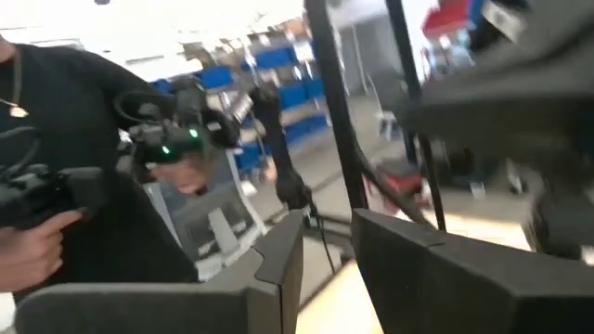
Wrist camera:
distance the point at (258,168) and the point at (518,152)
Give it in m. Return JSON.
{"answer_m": 3.730}

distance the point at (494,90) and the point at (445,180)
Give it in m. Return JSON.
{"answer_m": 2.680}

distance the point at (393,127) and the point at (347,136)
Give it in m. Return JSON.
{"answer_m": 2.379}

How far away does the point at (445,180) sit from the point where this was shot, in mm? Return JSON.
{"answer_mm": 2520}

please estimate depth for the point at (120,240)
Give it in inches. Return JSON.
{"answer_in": 25.5}

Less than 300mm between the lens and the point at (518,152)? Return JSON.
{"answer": true}

